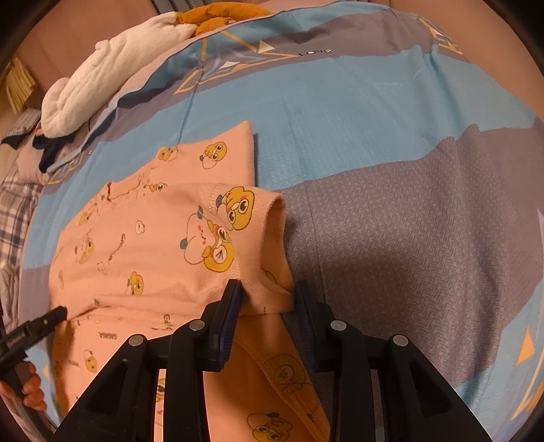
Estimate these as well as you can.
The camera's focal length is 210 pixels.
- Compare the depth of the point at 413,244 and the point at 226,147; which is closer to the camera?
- the point at 413,244
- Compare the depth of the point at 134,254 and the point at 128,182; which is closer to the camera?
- the point at 134,254
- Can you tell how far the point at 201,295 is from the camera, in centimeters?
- 11.8 cm
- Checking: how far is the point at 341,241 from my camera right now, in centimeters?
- 12.0 cm
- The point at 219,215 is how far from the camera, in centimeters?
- 11.7 cm
